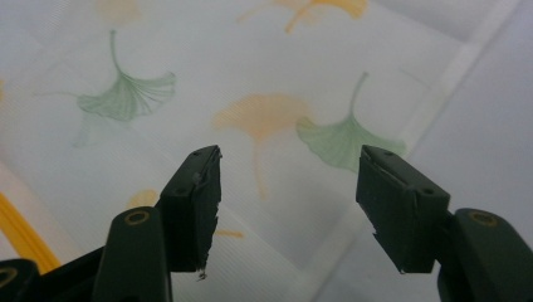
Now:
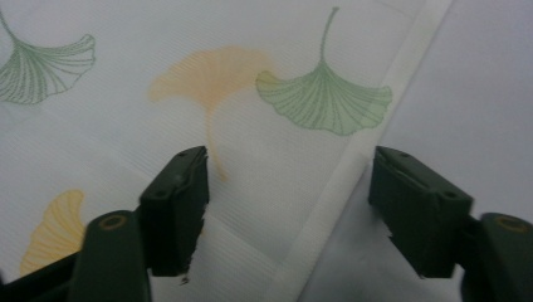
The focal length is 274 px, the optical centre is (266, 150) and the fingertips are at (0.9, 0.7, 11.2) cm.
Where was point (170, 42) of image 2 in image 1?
[233, 84]
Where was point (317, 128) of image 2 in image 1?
[341, 167]
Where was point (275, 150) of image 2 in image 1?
[305, 181]
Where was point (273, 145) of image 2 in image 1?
[304, 177]
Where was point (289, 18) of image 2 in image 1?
[328, 77]
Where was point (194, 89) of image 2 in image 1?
[247, 124]
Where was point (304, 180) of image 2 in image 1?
[325, 208]
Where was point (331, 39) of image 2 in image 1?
[360, 98]
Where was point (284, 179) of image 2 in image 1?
[309, 205]
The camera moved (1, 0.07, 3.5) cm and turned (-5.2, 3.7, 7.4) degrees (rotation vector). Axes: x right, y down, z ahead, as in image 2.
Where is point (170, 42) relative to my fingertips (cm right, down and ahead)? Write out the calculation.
In image 1: (233, 84)
Lens distortion: small
Without the rotation = (233, 84) rotated by (5.2, -3.7, -7.4) degrees = (204, 62)
Parallax in x = 204 − 170 = 34 px
Pixels from centre = 204 − 266 = -62 px
Depth = (focal length × move right − pixels from centre × move ahead) ÷ parallax = (274 × 1 − (-62) × 3.5) ÷ 34 = (274 − (-217)) ÷ 34 = 491 ÷ 34 = 14.4 cm
Right of the camera = (x − centre x) × depth ÷ focal length = (170 − 266) × 14.4 ÷ 274 = -5.0 cm
Down from the camera = (y − centre y) × depth ÷ focal length = (42 − 150) × 14.4 ÷ 274 = -5.7 cm
From the fingertips = (right, down, depth) − fingertips = (-5.0, -5.7, 14.4) − (0.9, 0.7, 11.2) = (-5.9, -6.4, 3.2) cm
If I closed now, would that point be between the fingertips? no
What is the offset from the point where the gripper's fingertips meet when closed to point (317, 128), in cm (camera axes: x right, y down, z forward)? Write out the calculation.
In image 1: (341, 167)
Lens distortion: small
Without the rotation = (341, 167) rotated by (5.2, -3.7, -7.4) degrees = (322, 134)
Parallax in y = 134 − 128 = 6 px, too small to triangulate
Depth ≈ 13.1 cm
Right of the camera = (x − centre x) × depth ÷ focal length = (317 − 266) × 13.1 ÷ 274 = 2.4 cm
Down from the camera = (y − centre y) × depth ÷ focal length = (128 − 150) × 13.1 ÷ 274 = -1.1 cm
From the fingertips = (right, down, depth) − fingertips = (2.4, -1.1, 13.1) − (0.9, 0.7, 11.2) = (1.5, -1.8, 1.9) cm
If I closed now, would that point be between the fingertips? no
